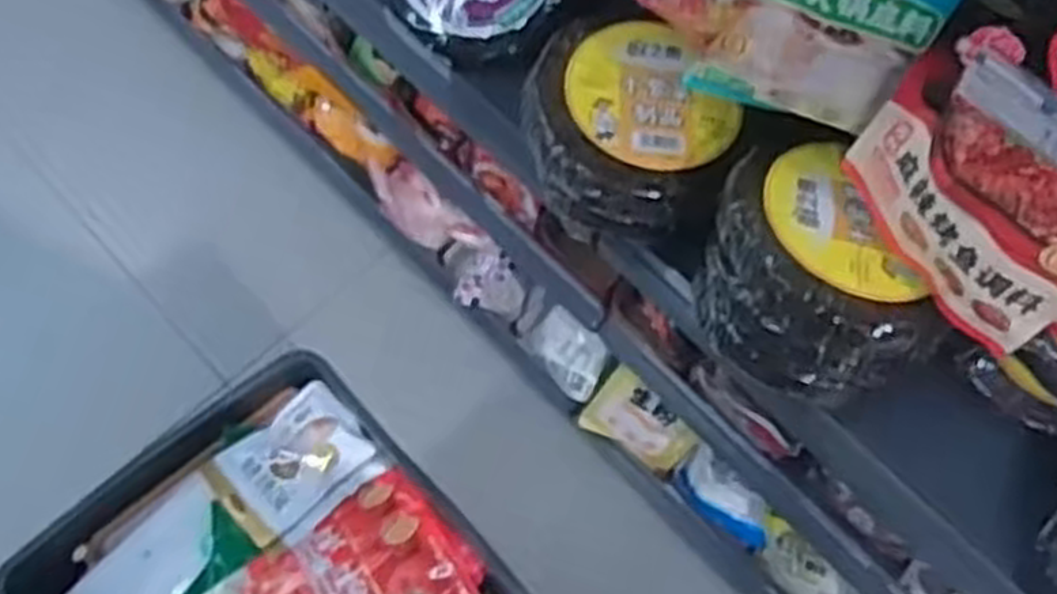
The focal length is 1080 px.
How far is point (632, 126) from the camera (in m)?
0.911
